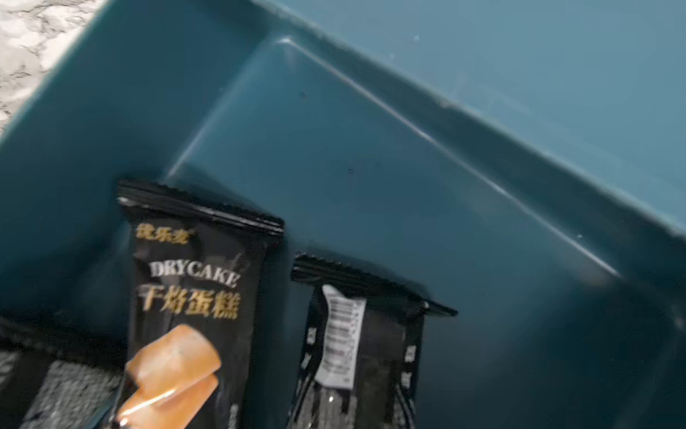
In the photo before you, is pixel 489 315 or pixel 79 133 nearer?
pixel 79 133

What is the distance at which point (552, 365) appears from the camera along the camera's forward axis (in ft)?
0.43

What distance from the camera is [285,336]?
0.419 feet

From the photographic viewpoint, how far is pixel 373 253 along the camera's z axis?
0.14m

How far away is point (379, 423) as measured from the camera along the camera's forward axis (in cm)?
10.8

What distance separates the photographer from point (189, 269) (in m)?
0.11

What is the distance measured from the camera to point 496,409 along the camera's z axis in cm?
12.6

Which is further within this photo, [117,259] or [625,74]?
[117,259]

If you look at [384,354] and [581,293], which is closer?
[384,354]

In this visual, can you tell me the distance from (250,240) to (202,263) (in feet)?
0.06

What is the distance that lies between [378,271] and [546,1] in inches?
3.23

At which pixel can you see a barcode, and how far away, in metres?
(342, 339), 0.114 metres

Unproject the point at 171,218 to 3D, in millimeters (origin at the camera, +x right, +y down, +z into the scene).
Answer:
(-55, 2, 118)

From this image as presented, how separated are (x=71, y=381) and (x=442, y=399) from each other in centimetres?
11.6

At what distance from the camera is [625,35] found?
91 mm

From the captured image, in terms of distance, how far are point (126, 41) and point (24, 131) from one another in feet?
0.11

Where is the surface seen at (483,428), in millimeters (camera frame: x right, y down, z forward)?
(47, 68, 125)

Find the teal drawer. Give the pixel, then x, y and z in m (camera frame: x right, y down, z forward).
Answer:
[356, 171], at (0.005, -0.014, 0.146)

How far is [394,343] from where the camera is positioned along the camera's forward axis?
0.12 metres
